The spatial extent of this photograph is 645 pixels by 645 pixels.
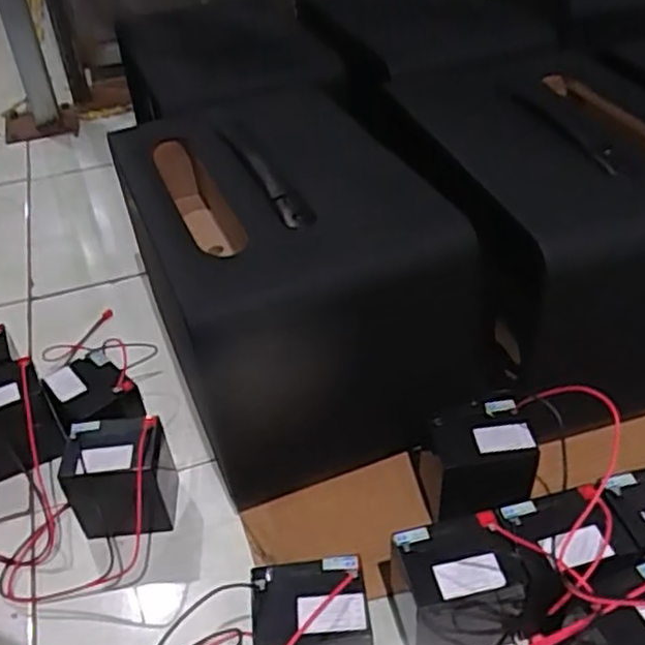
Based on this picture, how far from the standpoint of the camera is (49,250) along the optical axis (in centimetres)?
136.0

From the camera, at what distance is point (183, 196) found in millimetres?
859

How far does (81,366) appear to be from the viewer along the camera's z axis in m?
0.767

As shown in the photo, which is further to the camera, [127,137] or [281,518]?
[127,137]

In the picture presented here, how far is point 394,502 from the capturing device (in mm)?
726

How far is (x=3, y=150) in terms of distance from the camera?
4.390 ft

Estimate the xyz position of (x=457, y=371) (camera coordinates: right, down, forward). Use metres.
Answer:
(0.144, 0.053, 0.771)

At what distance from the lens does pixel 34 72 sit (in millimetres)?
1446

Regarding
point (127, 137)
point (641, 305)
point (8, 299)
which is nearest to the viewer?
point (641, 305)

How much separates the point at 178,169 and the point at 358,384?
32.8cm

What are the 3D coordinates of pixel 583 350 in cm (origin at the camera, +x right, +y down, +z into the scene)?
(26.8, 2.9, 74.4)

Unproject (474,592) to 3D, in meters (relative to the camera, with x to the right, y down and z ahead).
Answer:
(0.117, 0.207, 0.549)

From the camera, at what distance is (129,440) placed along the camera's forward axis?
68.0 centimetres

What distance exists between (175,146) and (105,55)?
2.706 ft

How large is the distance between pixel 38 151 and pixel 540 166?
945 mm

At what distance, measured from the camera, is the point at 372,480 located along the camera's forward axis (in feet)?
2.452

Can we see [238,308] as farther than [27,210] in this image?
No

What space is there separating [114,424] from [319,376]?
0.209 meters

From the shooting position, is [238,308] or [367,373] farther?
[367,373]

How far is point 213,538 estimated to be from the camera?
0.725 meters

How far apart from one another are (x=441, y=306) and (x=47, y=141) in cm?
104.3

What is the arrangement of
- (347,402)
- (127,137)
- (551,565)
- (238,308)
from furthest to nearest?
(127,137), (347,402), (238,308), (551,565)

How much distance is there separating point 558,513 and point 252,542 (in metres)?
0.287
